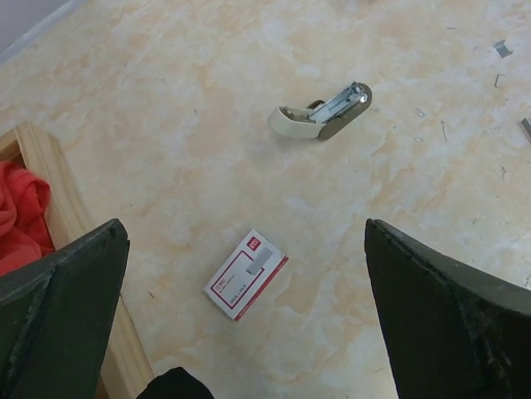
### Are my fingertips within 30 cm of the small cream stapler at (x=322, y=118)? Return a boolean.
True

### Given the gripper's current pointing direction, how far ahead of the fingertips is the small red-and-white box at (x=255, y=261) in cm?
Approx. 8.4 cm.

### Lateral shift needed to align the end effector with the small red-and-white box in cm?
Right: 0.8 cm.

